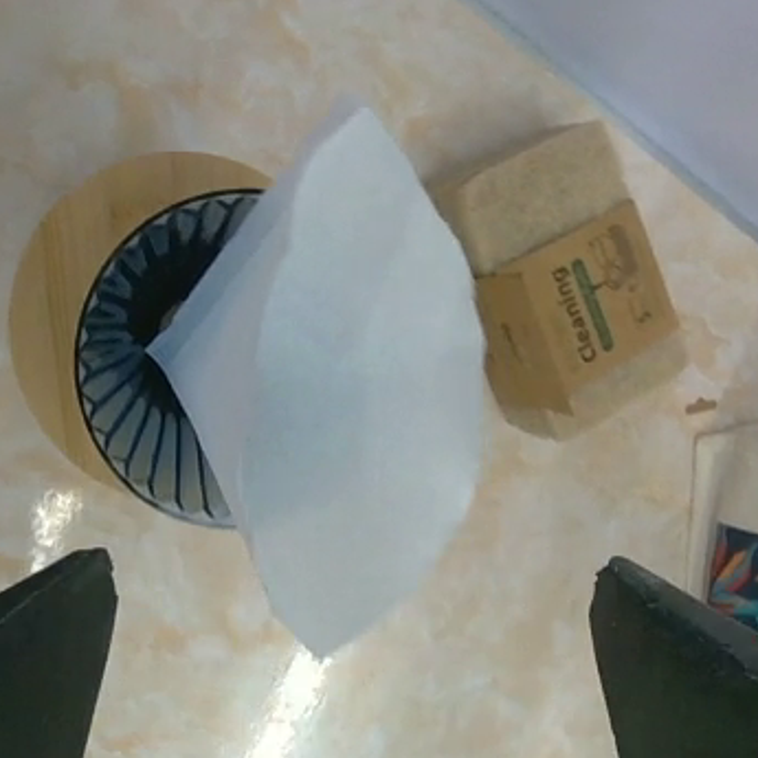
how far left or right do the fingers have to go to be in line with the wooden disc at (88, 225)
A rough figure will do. left 0.08 m
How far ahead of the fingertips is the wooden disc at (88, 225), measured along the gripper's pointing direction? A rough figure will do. ~0.16 m
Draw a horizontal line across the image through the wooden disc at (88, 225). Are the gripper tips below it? yes
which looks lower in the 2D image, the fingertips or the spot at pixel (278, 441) the fingertips
